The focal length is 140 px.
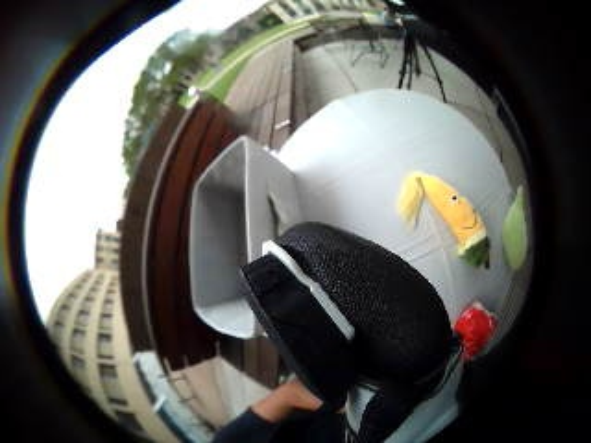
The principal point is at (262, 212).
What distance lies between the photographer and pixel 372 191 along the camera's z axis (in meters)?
0.25

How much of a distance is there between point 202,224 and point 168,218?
60.3cm

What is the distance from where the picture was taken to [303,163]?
1.217 ft

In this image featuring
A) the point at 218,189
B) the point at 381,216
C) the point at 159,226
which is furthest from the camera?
the point at 159,226

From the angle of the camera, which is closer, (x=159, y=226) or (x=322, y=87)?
(x=159, y=226)

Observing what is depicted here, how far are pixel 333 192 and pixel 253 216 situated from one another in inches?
7.55

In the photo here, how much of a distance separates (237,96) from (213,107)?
989 millimetres

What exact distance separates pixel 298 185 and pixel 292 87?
54.93 inches

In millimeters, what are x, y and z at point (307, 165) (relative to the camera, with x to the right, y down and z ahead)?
(120, -126, 363)

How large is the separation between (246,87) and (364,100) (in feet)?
7.16

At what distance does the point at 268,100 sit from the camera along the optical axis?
119.4cm

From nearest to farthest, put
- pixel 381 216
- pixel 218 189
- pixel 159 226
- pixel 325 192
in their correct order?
pixel 381 216 < pixel 325 192 < pixel 218 189 < pixel 159 226

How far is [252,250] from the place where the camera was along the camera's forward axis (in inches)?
8.54

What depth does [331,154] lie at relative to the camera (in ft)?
1.07

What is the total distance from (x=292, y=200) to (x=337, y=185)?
0.11 meters

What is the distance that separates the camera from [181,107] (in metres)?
1.09

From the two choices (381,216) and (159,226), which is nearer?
(381,216)

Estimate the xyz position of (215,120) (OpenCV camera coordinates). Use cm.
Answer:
(-43.4, -84.0, 113.5)

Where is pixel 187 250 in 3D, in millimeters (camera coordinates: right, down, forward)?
(-498, 253, 866)

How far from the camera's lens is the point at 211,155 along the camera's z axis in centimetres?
107.8

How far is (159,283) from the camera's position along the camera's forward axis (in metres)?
0.70

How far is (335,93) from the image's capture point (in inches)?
44.00

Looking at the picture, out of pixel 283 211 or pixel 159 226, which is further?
pixel 159 226
